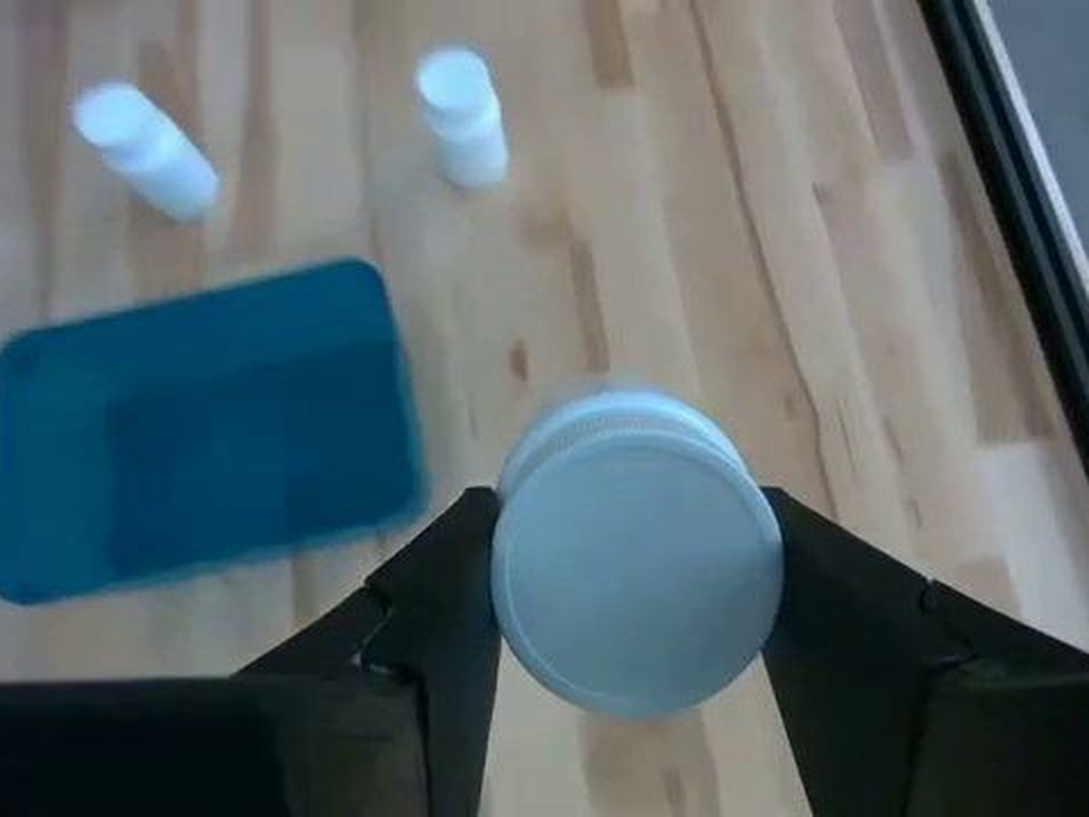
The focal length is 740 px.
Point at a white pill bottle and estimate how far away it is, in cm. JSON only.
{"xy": [638, 557], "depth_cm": 8.5}
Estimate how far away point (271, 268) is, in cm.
41.9
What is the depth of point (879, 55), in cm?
44.9
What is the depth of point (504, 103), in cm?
44.7
